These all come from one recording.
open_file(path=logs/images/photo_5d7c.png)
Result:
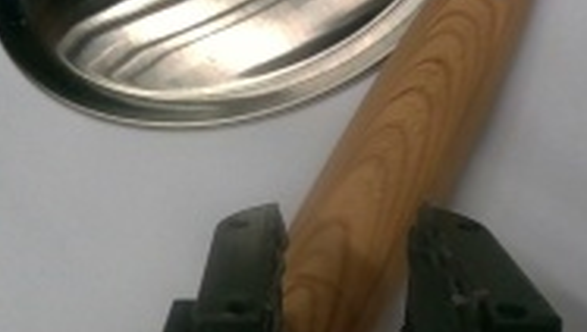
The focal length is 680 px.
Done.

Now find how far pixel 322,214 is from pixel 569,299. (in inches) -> 2.1
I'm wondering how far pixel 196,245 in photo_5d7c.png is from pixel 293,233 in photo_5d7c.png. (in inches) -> 1.4
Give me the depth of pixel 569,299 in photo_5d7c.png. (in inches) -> 5.2
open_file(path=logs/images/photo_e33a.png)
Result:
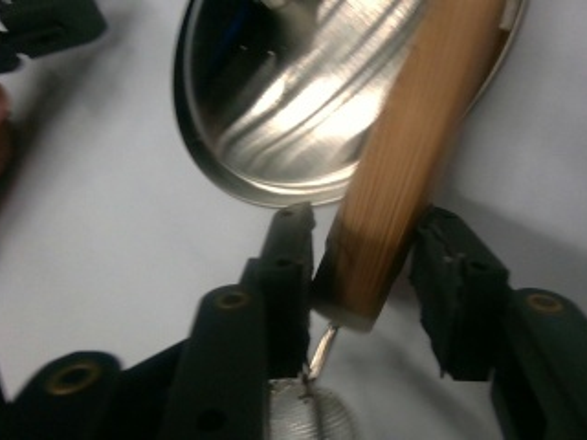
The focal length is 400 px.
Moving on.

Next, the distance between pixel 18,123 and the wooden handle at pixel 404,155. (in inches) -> 11.0
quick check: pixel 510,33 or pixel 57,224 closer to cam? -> pixel 510,33
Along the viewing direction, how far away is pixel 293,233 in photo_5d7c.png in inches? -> 4.9
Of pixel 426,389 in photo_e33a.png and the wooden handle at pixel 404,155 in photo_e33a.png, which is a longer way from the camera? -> pixel 426,389 in photo_e33a.png
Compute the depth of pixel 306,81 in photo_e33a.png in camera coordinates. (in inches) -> 5.6
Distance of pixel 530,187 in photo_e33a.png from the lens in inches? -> 3.9
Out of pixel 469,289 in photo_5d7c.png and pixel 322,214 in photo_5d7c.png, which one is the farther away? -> pixel 322,214 in photo_5d7c.png
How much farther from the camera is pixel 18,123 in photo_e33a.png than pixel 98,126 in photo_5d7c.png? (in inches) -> 3.8
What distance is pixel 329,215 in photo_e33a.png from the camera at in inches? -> 4.8
